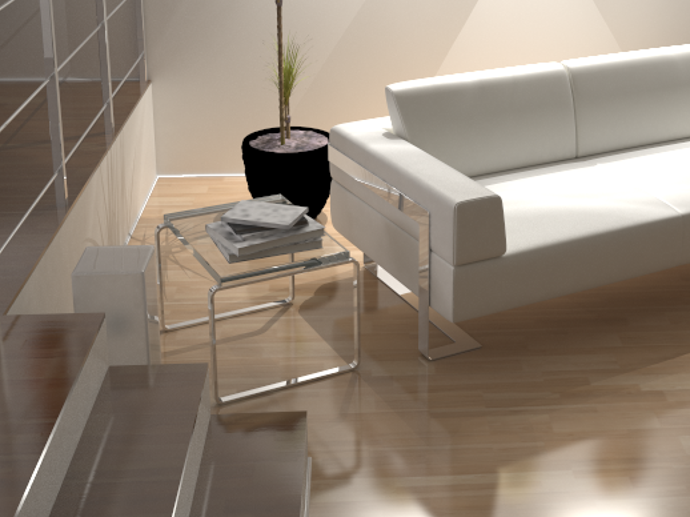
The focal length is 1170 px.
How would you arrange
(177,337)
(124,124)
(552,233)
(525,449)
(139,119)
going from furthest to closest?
(139,119) → (124,124) → (177,337) → (552,233) → (525,449)

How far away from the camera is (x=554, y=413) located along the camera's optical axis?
3425 millimetres

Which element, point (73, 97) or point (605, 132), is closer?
point (605, 132)

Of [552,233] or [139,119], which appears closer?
[552,233]

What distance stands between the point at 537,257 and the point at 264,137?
1.61 metres

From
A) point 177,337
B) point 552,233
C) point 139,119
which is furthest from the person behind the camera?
point 139,119

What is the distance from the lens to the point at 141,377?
10.1 ft

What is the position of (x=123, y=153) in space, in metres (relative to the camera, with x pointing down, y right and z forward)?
(-0.41, -0.85, 4.59)

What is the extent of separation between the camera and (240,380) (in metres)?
3.67

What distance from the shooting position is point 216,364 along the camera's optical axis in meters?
3.48

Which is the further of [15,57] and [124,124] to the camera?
[15,57]

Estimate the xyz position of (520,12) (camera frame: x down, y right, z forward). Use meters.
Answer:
(-1.09, 0.77, 5.06)

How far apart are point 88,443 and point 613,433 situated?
4.68 ft

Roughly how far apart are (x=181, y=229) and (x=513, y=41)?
2.06 meters

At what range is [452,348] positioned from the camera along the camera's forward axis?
380 centimetres

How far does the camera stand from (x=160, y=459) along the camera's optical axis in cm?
274

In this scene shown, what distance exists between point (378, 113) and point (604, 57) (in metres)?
1.25

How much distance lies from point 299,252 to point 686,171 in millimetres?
1518

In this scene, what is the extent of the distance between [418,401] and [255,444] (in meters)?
0.63

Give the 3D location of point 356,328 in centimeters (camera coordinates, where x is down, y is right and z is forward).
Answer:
(21, 4, 366)

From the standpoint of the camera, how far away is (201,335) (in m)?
3.95

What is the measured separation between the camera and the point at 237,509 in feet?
9.24

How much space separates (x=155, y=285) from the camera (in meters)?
3.42
